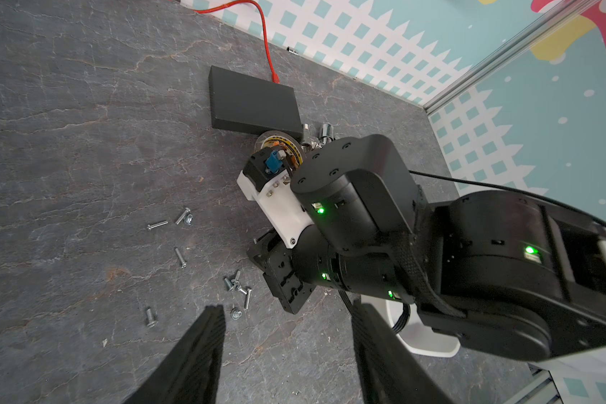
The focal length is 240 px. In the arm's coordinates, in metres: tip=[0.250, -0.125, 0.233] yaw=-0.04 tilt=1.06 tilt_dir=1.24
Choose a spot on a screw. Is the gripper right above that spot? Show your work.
Screw: pixel (149, 310)
Spot straight below the gripper: (191, 327)
Offset right in the picture ≈ -0.046 m
Offset up in the picture ≈ 0.014 m
Picture right, in the arm's axes = (cos(yaw), sin(yaw)) = (cos(-0.04), sin(-0.04)) = (0.999, -0.040)
Picture up, in the arm's axes = (-sin(yaw), cos(yaw)) = (0.040, 0.999)
Move = offset right × picture right + offset up × picture up = -0.046 × (0.999, -0.040) + 0.014 × (0.040, 0.999) = (-0.045, 0.016) m
Target = tip + move = (0.250, -0.125) + (-0.045, 0.016) = (0.205, -0.109) m
Length of the move = √((-0.045)² + 0.016²) = 0.048 m
Lined up (within 0.02 m)? 0.048 ≥ 0.02, so no
